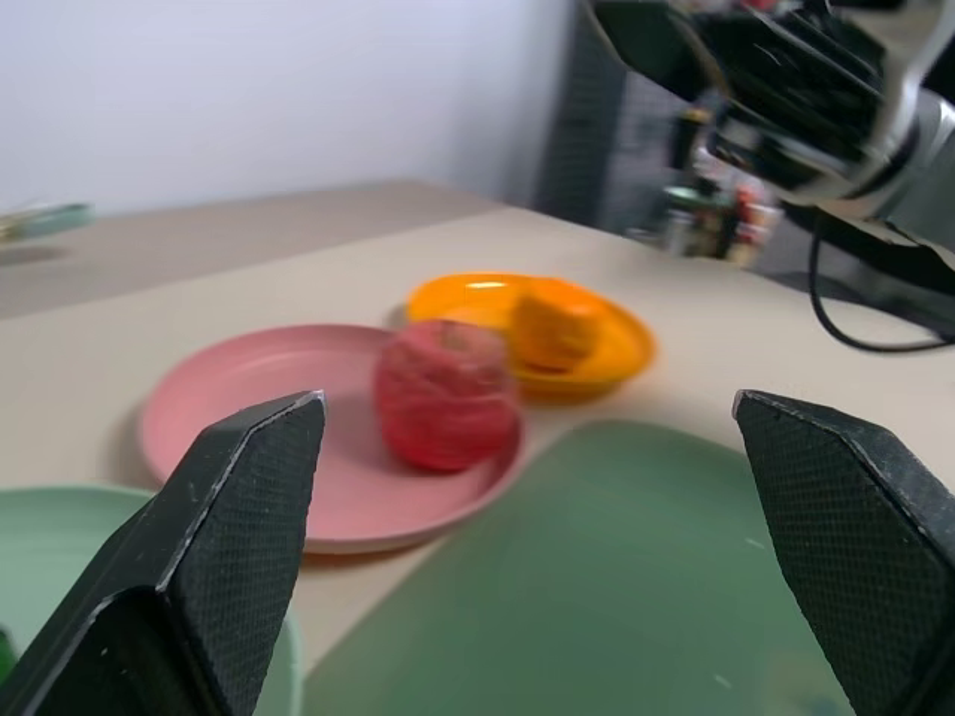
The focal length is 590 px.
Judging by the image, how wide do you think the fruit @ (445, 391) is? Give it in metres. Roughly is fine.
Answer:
Something like 0.07 metres.
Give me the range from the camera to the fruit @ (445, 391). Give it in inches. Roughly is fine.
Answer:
The depth is 11 inches.
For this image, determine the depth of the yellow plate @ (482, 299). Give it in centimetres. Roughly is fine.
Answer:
Around 52 centimetres.
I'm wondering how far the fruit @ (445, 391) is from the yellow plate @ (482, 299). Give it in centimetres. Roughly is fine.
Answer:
About 25 centimetres, straight-line.
